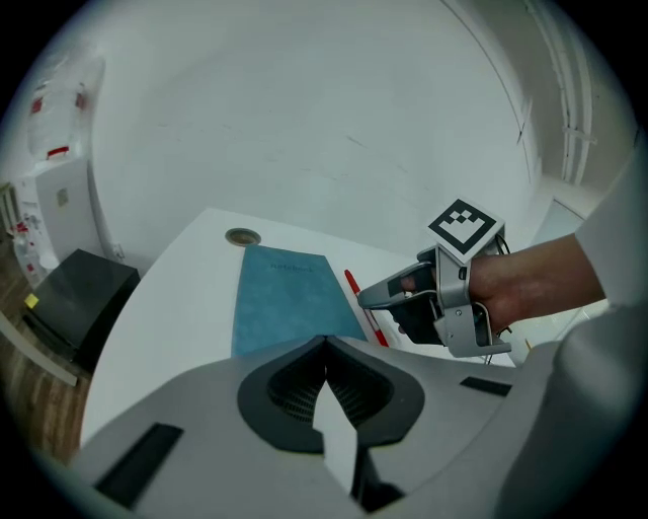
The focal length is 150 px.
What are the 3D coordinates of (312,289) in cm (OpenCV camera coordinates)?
(-1.6, 4.1, 21.4)

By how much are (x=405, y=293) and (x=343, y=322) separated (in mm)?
82

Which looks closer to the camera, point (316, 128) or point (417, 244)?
point (316, 128)

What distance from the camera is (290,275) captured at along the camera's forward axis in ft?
0.726

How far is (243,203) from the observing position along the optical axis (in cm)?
50.9

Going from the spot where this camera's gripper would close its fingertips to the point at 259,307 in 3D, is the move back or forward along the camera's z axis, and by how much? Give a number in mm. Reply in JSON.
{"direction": "forward", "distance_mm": 47}

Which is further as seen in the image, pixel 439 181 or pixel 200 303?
pixel 439 181

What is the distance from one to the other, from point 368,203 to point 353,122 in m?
0.323

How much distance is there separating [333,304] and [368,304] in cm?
4.6

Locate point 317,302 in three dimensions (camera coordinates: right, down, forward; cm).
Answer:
(-0.8, 5.5, 19.7)

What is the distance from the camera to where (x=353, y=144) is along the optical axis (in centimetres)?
47.3

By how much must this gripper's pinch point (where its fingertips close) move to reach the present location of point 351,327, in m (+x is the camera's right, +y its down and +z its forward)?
(0.027, 0.031, 0.071)

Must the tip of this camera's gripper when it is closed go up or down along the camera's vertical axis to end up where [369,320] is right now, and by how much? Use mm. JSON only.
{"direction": "down", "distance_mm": 36}

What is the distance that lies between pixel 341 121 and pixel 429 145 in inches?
16.52

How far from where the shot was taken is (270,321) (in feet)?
0.488

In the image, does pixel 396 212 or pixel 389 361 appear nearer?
pixel 389 361

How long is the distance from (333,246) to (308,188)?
289 mm

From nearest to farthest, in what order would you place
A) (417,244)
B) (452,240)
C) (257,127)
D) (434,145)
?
1. (452,240)
2. (257,127)
3. (434,145)
4. (417,244)

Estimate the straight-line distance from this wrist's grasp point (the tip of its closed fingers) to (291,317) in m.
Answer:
0.069

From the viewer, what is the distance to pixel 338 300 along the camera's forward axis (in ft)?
0.703

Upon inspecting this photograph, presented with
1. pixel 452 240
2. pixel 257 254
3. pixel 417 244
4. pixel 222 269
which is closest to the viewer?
pixel 452 240

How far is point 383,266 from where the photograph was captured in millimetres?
421

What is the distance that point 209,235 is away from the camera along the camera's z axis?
232mm

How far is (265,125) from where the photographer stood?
0.381m

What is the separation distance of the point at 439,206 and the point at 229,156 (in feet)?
3.326

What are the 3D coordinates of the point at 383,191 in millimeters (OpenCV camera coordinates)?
(257, -301, 603)

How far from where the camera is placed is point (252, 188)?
48.9cm
